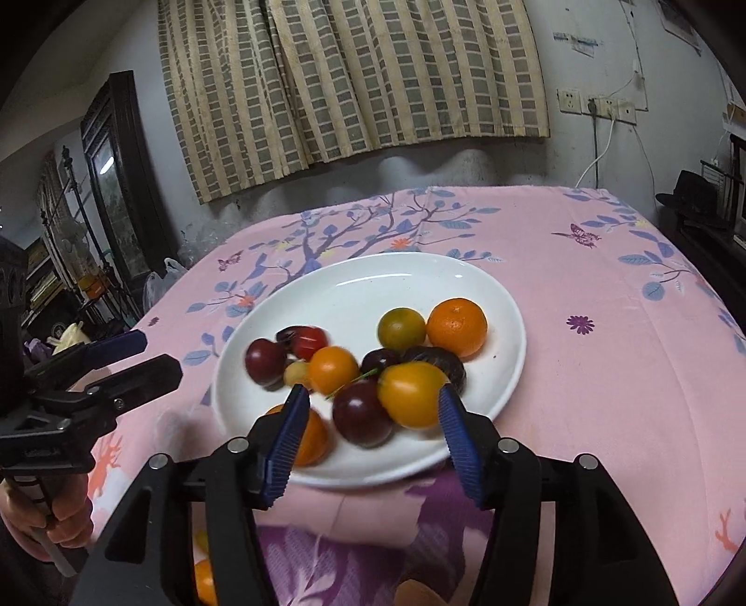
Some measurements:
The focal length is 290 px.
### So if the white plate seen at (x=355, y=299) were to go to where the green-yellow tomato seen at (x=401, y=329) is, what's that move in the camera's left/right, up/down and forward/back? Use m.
0.040 right, then 0.028 down, then 0.094 back

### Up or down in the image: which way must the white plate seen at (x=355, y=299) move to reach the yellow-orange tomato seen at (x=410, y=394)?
down

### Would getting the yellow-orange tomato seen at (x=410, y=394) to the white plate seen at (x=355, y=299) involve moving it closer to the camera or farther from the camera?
farther

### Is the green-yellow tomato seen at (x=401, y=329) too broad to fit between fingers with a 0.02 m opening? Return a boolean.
true

